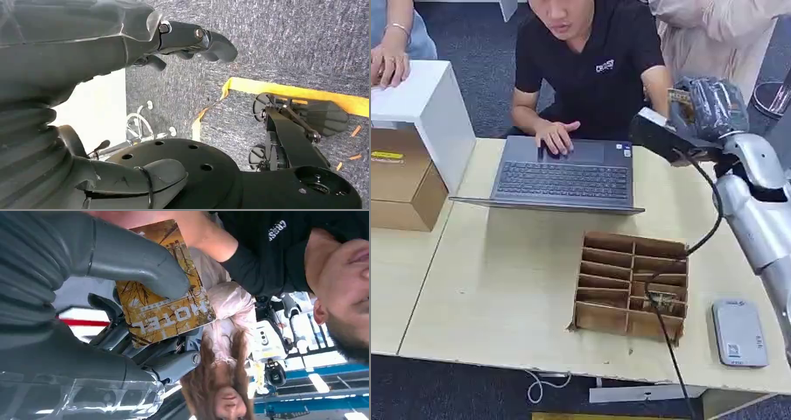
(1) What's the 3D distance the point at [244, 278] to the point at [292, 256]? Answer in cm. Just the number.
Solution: 12.2
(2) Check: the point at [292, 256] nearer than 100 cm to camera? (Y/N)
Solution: Y.
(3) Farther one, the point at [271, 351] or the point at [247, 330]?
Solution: point at [271, 351]
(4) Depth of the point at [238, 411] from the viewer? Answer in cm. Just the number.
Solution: 61.0
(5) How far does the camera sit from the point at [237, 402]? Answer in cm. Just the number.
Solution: 62.3
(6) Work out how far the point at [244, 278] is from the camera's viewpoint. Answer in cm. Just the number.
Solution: 51.0
